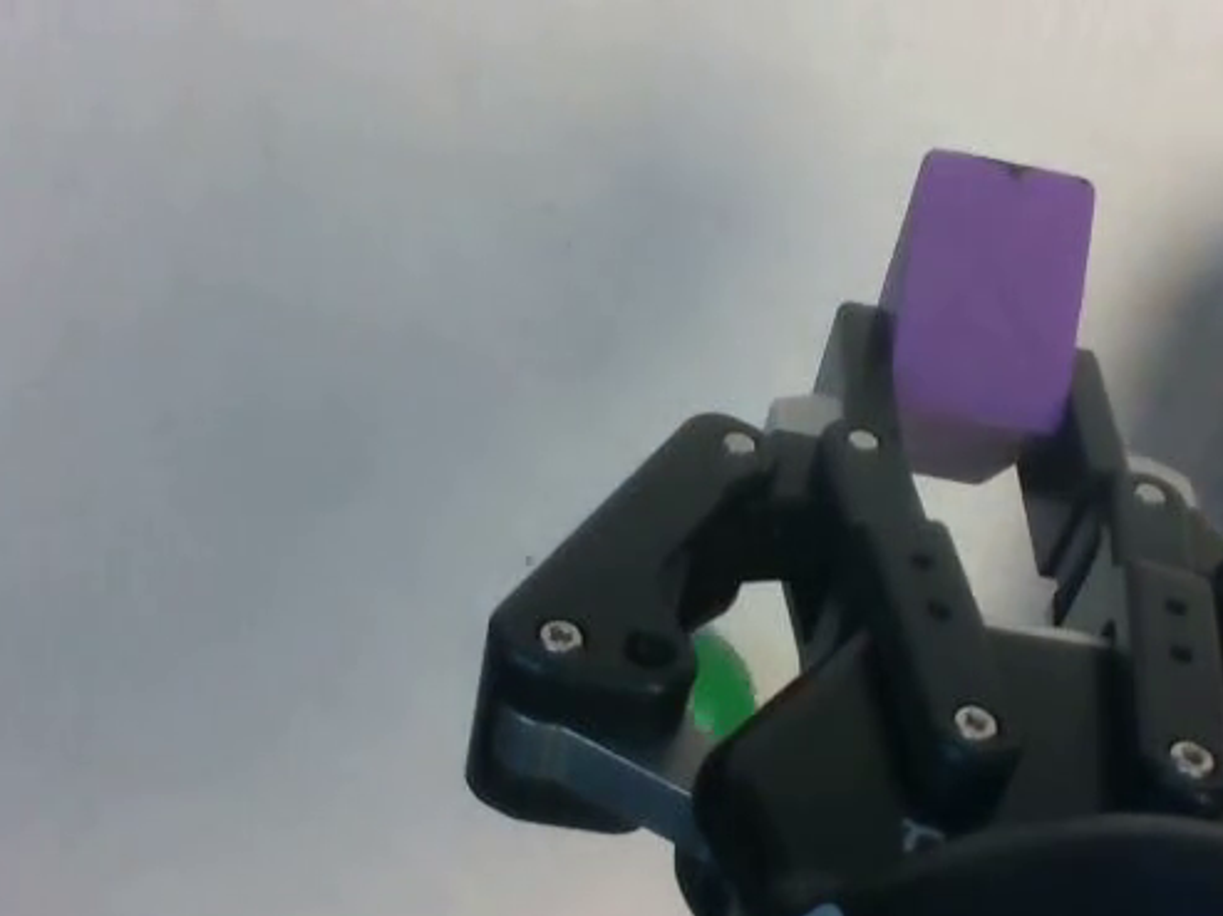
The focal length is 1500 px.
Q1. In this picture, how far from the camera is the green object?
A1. 39.3 cm

